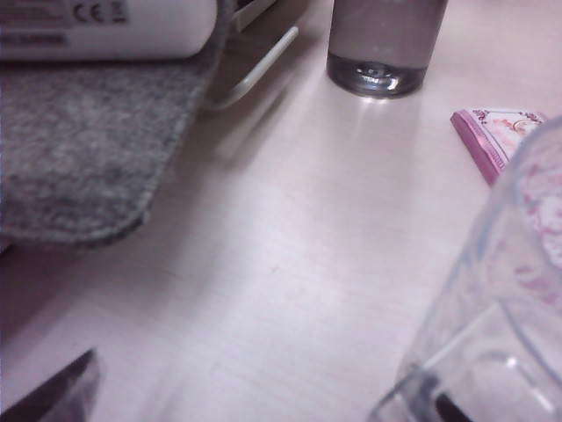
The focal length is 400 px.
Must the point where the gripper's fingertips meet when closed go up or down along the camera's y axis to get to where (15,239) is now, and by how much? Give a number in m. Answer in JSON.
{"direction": "up", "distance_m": 0.031}

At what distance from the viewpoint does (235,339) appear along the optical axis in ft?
0.490

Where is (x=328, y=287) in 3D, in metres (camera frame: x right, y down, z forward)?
(0.017, 0.031, 0.167)

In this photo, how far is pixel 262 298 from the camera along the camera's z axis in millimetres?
162

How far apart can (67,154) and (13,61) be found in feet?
0.202

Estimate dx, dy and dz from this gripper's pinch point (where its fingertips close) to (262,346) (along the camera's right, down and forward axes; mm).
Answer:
(0, 12, 53)

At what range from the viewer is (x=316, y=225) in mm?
190

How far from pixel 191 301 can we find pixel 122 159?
6.9cm

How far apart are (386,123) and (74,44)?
0.579ft

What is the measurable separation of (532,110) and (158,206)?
0.778 ft

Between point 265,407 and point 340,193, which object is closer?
point 265,407

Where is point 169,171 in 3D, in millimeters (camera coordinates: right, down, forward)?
(-37, -12, 122)

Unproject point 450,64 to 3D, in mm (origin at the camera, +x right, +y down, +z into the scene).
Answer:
(124, -113, 307)

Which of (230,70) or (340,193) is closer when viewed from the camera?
(340,193)

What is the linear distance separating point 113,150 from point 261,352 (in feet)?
0.282

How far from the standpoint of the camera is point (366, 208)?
199 millimetres

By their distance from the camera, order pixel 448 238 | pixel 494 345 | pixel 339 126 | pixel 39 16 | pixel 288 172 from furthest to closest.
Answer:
pixel 339 126, pixel 288 172, pixel 448 238, pixel 494 345, pixel 39 16

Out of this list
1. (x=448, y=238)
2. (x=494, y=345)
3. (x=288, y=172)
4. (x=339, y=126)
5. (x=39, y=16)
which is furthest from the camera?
(x=339, y=126)

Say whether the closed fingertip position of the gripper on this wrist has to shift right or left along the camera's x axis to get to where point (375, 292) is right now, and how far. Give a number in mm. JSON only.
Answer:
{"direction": "right", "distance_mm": 45}

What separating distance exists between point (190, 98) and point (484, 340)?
14.0cm

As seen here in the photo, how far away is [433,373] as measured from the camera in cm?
14.3

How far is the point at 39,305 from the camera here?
156 mm

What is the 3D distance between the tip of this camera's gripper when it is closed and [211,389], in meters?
0.051

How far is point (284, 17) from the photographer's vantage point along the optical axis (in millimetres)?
355

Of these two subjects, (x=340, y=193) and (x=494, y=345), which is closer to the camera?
(x=494, y=345)

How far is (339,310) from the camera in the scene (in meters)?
0.159

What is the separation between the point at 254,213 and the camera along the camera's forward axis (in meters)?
0.194
